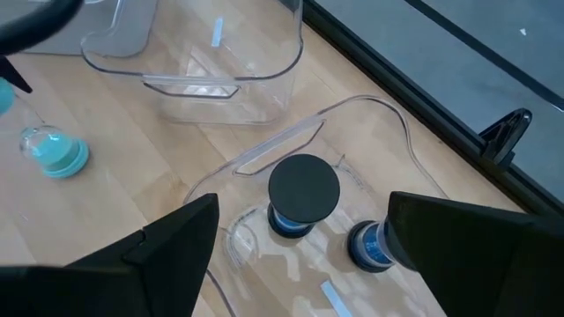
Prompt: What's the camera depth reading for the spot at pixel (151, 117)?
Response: Somewhere near 312 millimeters.

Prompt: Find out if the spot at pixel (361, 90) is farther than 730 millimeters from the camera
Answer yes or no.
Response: no

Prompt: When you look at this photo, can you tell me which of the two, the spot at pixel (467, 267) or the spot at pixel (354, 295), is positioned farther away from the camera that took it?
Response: The spot at pixel (354, 295), I'd say.

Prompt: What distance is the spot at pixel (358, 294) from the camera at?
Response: Somewhere near 255 millimeters.

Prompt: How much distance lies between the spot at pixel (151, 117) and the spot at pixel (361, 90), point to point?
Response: The distance is about 239 millimeters.

